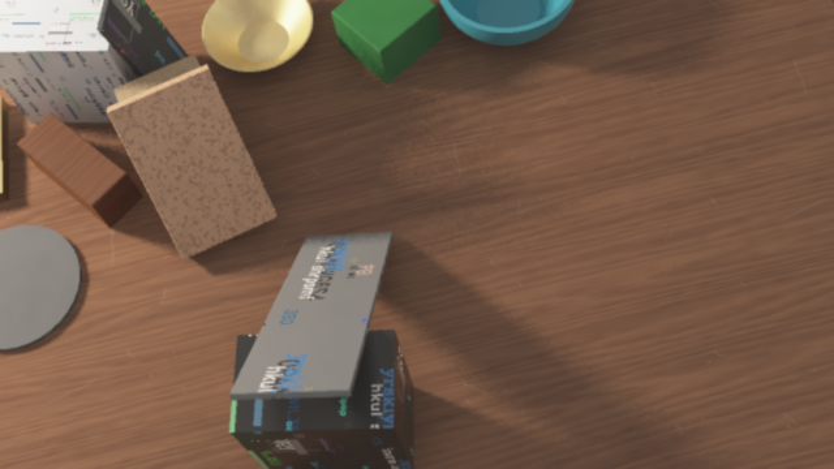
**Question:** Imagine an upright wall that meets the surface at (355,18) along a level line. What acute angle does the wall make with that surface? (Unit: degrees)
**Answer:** 89°.

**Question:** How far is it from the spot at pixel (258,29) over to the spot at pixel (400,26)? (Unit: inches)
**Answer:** 5.3 inches.

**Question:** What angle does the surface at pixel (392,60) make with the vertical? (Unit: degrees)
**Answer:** 0°.

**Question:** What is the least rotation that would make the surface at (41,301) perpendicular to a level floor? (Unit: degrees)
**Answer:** 90°.

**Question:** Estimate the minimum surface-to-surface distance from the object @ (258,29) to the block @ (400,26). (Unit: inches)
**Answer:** 0.7 inches.

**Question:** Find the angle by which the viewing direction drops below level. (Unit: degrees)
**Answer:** 63°.

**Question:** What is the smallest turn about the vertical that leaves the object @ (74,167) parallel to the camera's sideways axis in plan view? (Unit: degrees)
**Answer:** 40°.

